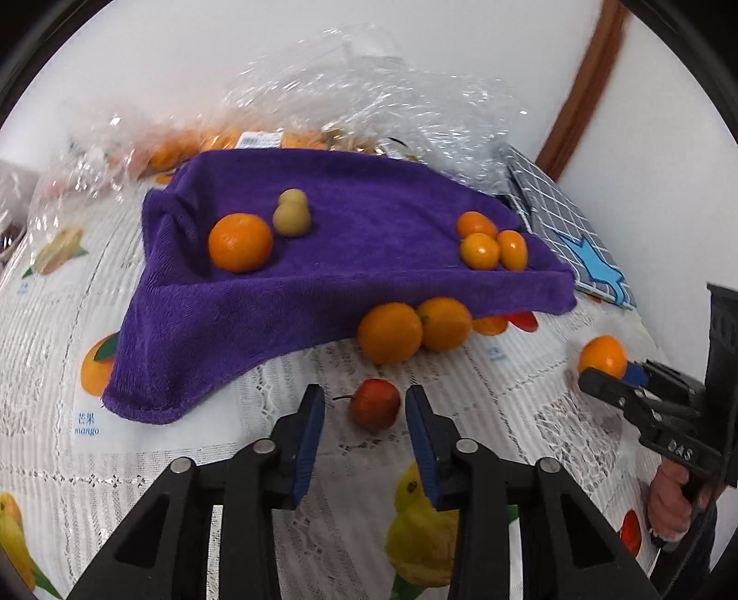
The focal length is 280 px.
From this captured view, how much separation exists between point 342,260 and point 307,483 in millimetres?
152

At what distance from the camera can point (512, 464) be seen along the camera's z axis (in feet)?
0.228

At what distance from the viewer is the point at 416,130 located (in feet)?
1.042

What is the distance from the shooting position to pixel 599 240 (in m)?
0.386

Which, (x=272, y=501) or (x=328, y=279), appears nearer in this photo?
(x=272, y=501)

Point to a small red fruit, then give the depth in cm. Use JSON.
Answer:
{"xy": [375, 405], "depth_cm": 11.5}

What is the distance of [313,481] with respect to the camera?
4.08 inches

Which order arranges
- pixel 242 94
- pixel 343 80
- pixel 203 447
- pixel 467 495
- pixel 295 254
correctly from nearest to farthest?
1. pixel 467 495
2. pixel 203 447
3. pixel 295 254
4. pixel 242 94
5. pixel 343 80

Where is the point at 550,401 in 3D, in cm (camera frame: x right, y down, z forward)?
(13.0, 5.7, 16.2)

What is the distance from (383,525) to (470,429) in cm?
7.0

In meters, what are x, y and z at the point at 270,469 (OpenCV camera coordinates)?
(-0.027, 0.043, 0.070)

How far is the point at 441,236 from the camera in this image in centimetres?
25.3

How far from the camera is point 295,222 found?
18.7cm

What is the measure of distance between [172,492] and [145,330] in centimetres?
7.7

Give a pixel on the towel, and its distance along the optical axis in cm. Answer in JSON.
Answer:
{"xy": [323, 259], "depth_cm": 19.1}

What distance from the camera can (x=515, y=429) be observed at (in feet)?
0.470

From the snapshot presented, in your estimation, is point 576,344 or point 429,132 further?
point 429,132

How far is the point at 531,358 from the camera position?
18.5 centimetres
